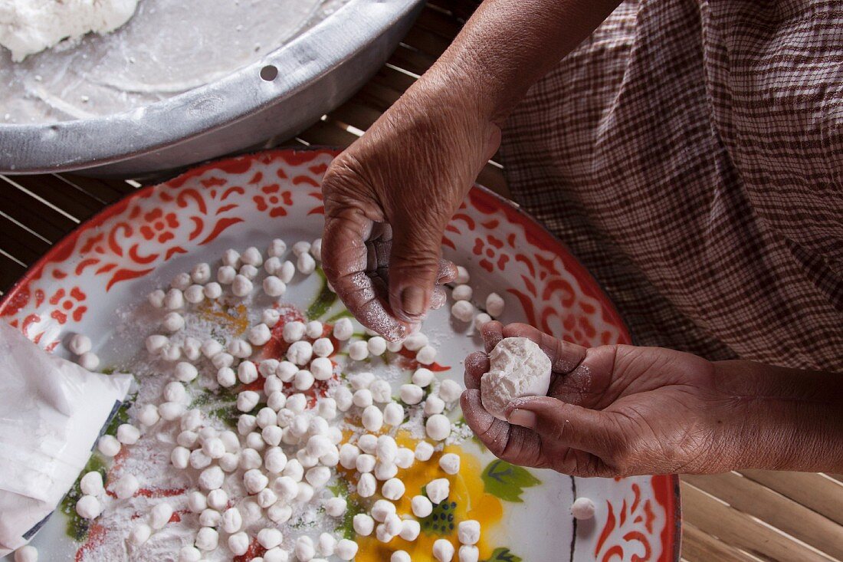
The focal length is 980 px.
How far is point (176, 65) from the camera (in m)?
0.605
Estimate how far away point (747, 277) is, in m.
0.533
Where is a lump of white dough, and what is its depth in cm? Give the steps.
Location: (514, 374)
Endpoints: (486, 409), (538, 345)
Span in the image = sqrt((538 - 486)**2 + (409 - 345)**2) = 82 px
Physical span ~ 4.2 cm
Distance = focal length * physical span / span in the image = 980 * 4.2 / 82 = 50.2 cm
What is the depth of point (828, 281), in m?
0.496
